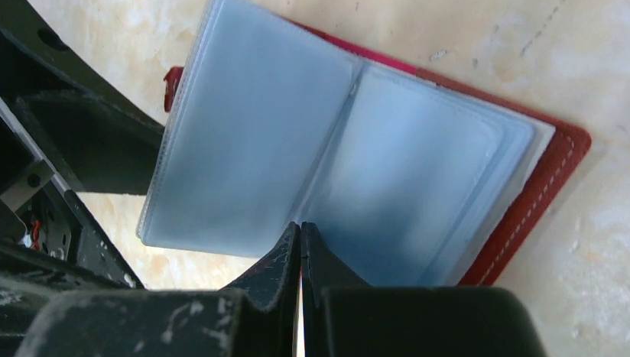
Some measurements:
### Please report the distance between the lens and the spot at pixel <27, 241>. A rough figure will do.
33 cm.

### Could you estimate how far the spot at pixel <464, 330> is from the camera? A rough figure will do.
3 cm.

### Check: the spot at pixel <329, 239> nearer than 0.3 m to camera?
Yes.

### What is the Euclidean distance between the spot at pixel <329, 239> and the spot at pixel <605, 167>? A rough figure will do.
9 cm.

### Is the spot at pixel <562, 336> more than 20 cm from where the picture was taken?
No.

